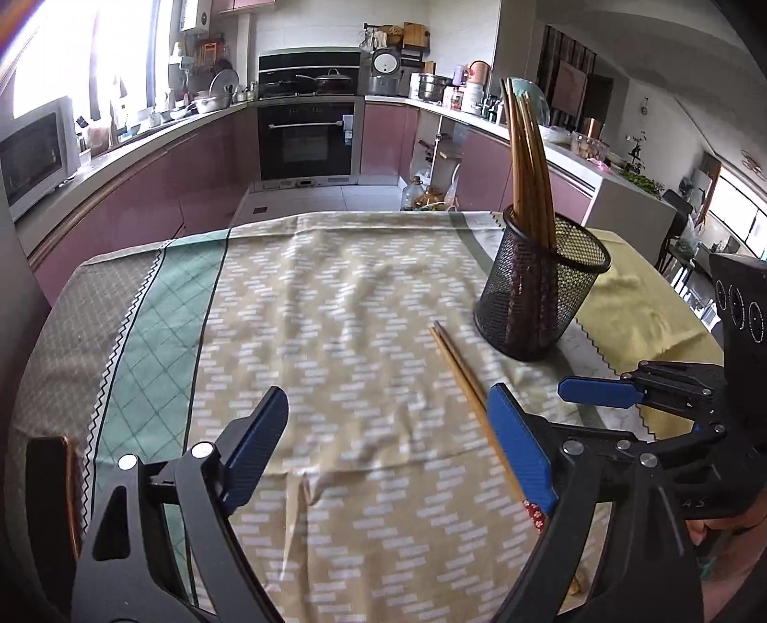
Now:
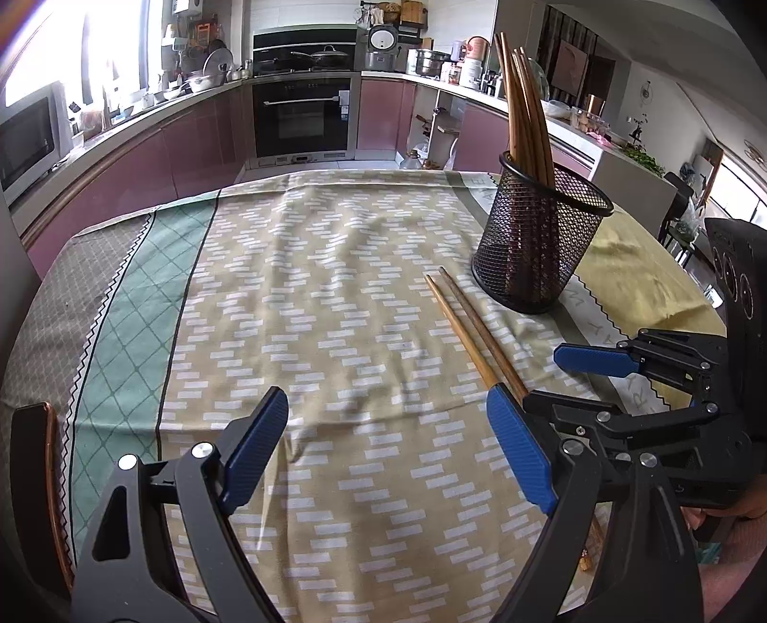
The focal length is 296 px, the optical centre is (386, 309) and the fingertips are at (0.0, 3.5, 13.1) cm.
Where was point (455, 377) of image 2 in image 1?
[457, 427]
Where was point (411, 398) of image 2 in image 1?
[417, 447]
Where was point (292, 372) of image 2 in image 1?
[308, 423]
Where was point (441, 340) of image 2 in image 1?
[445, 392]
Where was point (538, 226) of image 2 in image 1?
[538, 281]
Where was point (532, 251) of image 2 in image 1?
[532, 304]
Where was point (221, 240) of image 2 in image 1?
[233, 285]
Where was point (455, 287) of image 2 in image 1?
[458, 338]
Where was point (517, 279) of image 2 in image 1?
[517, 330]
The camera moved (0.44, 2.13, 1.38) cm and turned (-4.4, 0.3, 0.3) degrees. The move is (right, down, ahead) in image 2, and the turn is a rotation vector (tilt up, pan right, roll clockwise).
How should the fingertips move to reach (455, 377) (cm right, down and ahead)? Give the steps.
In image 1: (457, 427)
Lens distortion: too large to triangulate
Depth by eye ~ 16.4 cm
Right of the camera ~ 4.0 cm
Down from the camera ~ 3.9 cm
From the fingertips = (right, down, depth) - fingertips = (4.0, 3.9, 16.4) - (0.0, 3.5, 13.1) = (4.0, 0.4, 3.3) cm
Between the fingers? no
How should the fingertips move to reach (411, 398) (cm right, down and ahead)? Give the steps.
In image 1: (417, 447)
Lens distortion: too large to triangulate
Depth by eye ~ 15.3 cm
Right of the camera ~ 1.4 cm
Down from the camera ~ 4.8 cm
From the fingertips = (right, down, depth) - fingertips = (1.4, 4.8, 15.3) - (0.0, 3.5, 13.1) = (1.4, 1.3, 2.2) cm
Between the fingers? no
